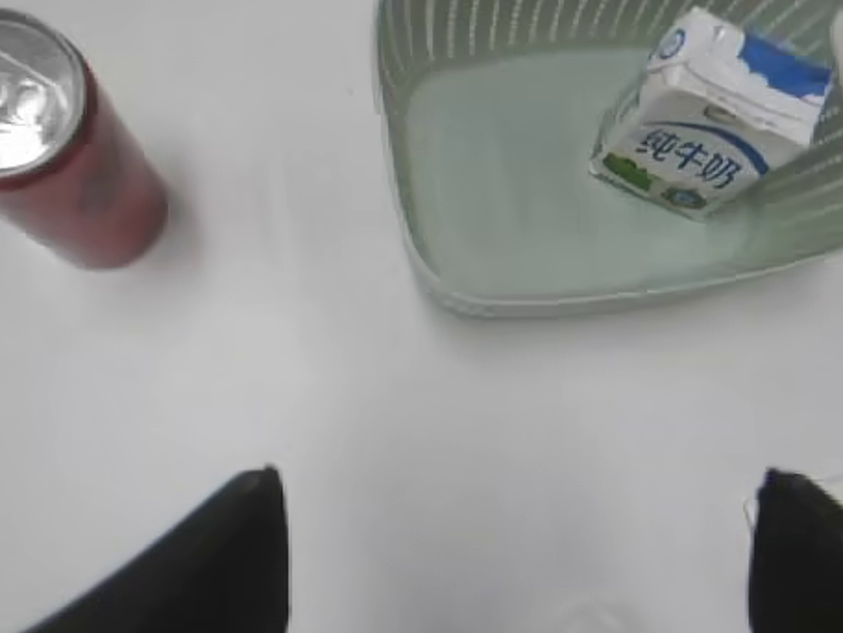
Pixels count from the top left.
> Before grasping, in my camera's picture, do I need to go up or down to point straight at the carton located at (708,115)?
Up.
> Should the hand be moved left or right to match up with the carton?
Right.
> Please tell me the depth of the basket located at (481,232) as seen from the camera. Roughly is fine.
446 mm.
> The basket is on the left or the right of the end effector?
Left.
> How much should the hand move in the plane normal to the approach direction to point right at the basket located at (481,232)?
Left 15 mm, down 54 mm.
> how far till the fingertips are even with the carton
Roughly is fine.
260 mm.
